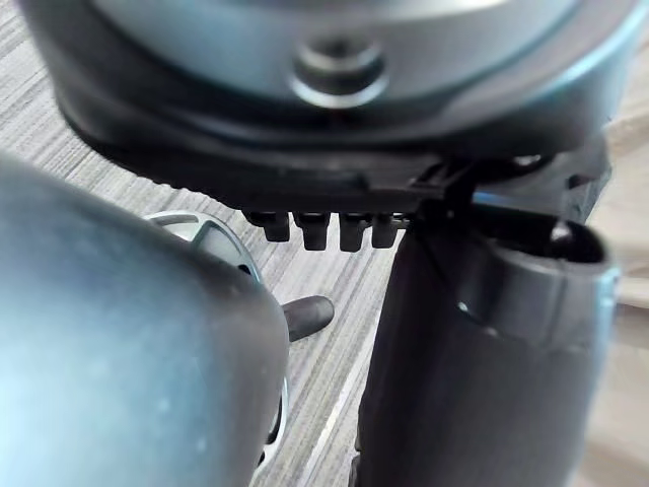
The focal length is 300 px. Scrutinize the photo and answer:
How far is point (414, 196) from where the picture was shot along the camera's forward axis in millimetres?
65

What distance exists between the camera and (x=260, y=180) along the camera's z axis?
2.35 inches

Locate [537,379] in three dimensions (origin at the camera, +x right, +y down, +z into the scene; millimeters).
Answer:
(30, 18, 45)

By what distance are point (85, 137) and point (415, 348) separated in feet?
0.254

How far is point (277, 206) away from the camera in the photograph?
81 millimetres

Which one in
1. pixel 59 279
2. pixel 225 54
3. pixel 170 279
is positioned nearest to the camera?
pixel 225 54

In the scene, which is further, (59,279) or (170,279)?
(170,279)

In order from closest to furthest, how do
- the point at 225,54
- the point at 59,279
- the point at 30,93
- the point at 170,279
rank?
the point at 225,54 < the point at 59,279 < the point at 170,279 < the point at 30,93

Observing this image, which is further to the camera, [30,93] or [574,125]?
[30,93]

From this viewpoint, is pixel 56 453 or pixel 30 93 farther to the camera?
pixel 30 93

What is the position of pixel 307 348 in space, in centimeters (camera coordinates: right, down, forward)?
(-6.0, 17.2, 59.8)

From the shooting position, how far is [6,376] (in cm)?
5.1

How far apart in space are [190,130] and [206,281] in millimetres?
57

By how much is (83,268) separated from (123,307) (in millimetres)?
12

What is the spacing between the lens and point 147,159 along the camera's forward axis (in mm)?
59

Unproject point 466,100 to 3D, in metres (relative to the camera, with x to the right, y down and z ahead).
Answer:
(0.020, -0.024, 0.046)

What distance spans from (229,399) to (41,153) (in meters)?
0.728

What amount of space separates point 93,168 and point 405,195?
70.6cm

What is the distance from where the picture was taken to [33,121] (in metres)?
0.551

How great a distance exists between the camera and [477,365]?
0.160 feet

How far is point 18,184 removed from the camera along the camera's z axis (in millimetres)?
68

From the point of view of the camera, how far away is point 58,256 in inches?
2.57

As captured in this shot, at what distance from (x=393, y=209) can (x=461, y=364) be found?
41 mm
